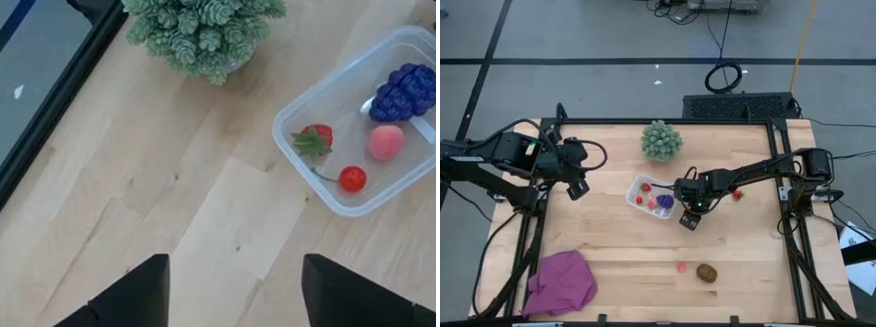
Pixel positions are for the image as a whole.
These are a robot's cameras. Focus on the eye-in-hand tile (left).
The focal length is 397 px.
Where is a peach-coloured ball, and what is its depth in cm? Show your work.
Location: (385, 142)
Opposite edges: (385, 124), (385, 161)
Size in pixels = 161 − 124 = 37 px
Physical size ≈ 3.5 cm
Depth = focal length × physical size ÷ size in pixels = 397 × 3.5 ÷ 37 = 37.6 cm
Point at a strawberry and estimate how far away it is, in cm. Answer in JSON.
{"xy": [313, 141], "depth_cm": 37.9}
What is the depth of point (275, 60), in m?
0.439
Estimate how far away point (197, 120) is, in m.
0.440
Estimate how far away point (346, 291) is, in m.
0.081
